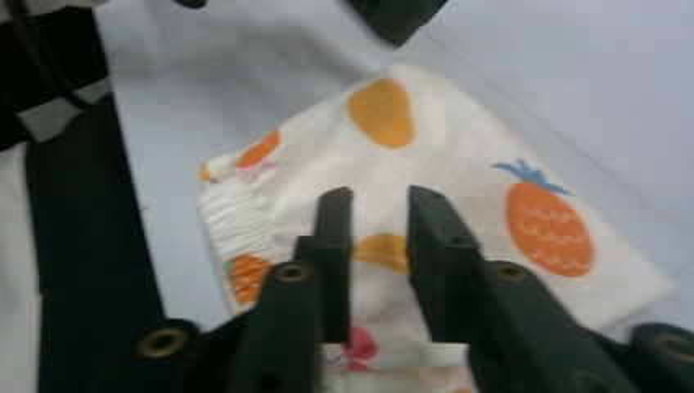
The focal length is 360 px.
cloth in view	Yep
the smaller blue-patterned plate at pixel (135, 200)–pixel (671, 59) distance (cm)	Not in this picture
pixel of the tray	No tray in this image
